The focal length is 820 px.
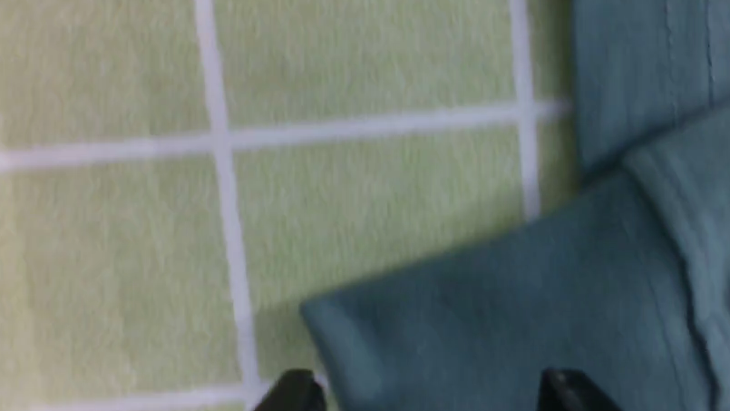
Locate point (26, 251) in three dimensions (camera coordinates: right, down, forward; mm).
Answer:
(-51, 7, 129)

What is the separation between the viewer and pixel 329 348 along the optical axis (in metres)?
0.129

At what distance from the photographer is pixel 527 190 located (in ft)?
0.421

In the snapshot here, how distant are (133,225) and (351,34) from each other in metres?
0.045

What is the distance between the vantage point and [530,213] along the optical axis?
129 mm

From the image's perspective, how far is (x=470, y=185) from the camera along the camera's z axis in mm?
128

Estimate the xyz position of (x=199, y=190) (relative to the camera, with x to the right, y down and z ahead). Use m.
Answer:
(-0.025, -0.002, 0.128)

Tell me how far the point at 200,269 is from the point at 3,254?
1.16 inches

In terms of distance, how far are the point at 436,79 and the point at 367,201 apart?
0.072 feet

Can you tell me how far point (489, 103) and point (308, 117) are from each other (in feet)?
0.092

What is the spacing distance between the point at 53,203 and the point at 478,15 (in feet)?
0.233

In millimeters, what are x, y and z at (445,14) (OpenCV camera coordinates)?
(12, -29, 126)

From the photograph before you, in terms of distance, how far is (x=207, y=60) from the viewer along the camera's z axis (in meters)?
0.127

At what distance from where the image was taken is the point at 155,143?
0.419 ft

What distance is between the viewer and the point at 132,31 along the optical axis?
0.126 meters

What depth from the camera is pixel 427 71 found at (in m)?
0.127

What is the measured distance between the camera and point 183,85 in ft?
0.417

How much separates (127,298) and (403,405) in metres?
0.046
